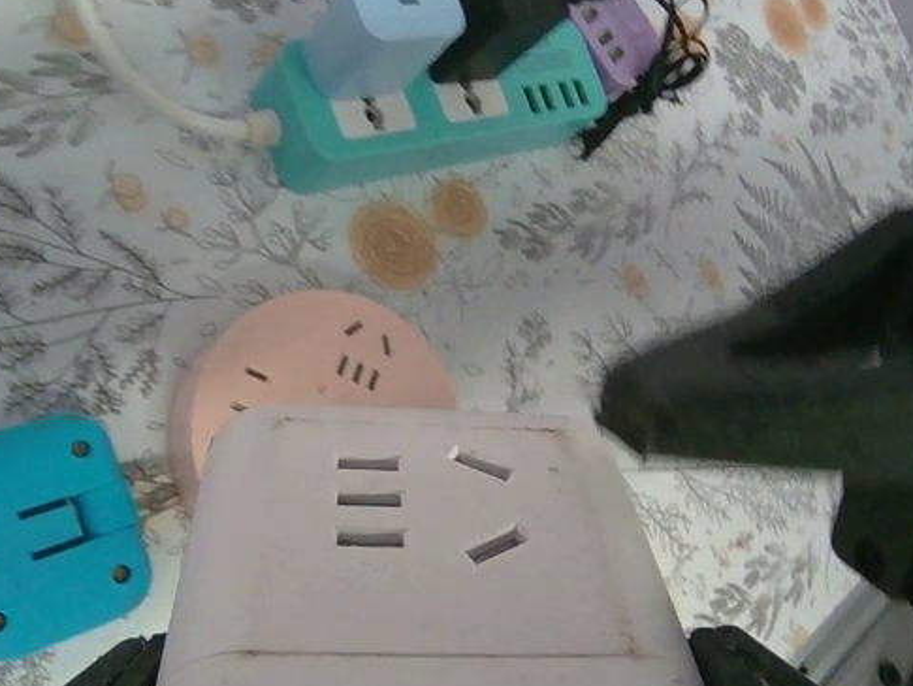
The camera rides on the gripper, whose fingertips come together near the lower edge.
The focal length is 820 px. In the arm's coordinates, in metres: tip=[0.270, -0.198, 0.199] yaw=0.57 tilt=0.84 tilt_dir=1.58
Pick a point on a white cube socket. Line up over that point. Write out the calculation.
White cube socket: at (422, 571)
Going straight down, the gripper lands at: (429, 675)
Offset right in the image ≈ -0.005 m
Offset up in the image ≈ 0.011 m
Image right, in the arm's axes = (cos(yaw), sin(yaw)) = (cos(0.57), sin(0.57)) = (0.842, 0.540)
Image up, in the arm's axes = (-sin(yaw), cos(yaw)) = (-0.540, 0.842)
Move = offset right × image right + offset up × image up = -0.005 × (0.842, 0.540) + 0.011 × (-0.540, 0.842) = (-0.010, 0.007) m
Target = tip + move = (0.270, -0.198) + (-0.010, 0.007) = (0.260, -0.191) m
Distance to move = √((-0.010)² + 0.007²) = 0.012 m
Lined up before moving (within 0.02 m)? 0.012 < 0.02, so yes
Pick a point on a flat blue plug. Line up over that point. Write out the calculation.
Flat blue plug: at (29, 532)
Going straight down, the gripper lands at: (429, 675)
Offset right in the image ≈ -0.030 m
Offset up in the image ≈ 0.026 m
Image right, in the arm's axes = (cos(yaw), sin(yaw)) = (cos(0.57), sin(0.57)) = (0.842, 0.540)
Image up, in the arm's axes = (-sin(yaw), cos(yaw)) = (-0.540, 0.842)
Move = offset right × image right + offset up × image up = -0.030 × (0.842, 0.540) + 0.026 × (-0.540, 0.842) = (-0.039, 0.006) m
Target = tip + move = (0.270, -0.198) + (-0.039, 0.006) = (0.231, -0.192) m
Distance to move = √((-0.039)² + 0.006²) = 0.039 m
Lined up before moving (within 0.02 m)? 0.039 ≥ 0.02, so no
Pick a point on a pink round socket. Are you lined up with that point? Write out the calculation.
Pink round socket: at (309, 364)
Going straight down, the gripper lands at: (429, 675)
Offset right in the image ≈ 0.051 m (as if seen from straight overhead; perspective puts the point's pixel left of the landing spot)
Offset up in the image ≈ 0.084 m
Image right, in the arm's axes = (cos(yaw), sin(yaw)) = (cos(0.57), sin(0.57)) = (0.842, 0.540)
Image up, in the arm's axes = (-sin(yaw), cos(yaw)) = (-0.540, 0.842)
Move = offset right × image right + offset up × image up = 0.051 × (0.842, 0.540) + 0.084 × (-0.540, 0.842) = (-0.002, 0.098) m
Target = tip + move = (0.270, -0.198) + (-0.002, 0.098) = (0.268, -0.100) m
Distance to move = √((-0.002)² + 0.098²) = 0.098 m
Lined up (within 0.02 m)? 0.098 ≥ 0.02, so no
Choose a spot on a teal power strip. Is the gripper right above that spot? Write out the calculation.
Teal power strip: at (439, 119)
Going straight down, the gripper lands at: (429, 675)
Offset right in the image ≈ 0.103 m
Offset up in the image ≈ 0.190 m
Image right, in the arm's axes = (cos(yaw), sin(yaw)) = (cos(0.57), sin(0.57)) = (0.842, 0.540)
Image up, in the arm's axes = (-sin(yaw), cos(yaw)) = (-0.540, 0.842)
Move = offset right × image right + offset up × image up = 0.103 × (0.842, 0.540) + 0.190 × (-0.540, 0.842) = (-0.016, 0.216) m
Target = tip + move = (0.270, -0.198) + (-0.016, 0.216) = (0.254, 0.018) m
Distance to move = √((-0.016)² + 0.216²) = 0.217 m
Lined up (within 0.02 m)? 0.217 ≥ 0.02, so no
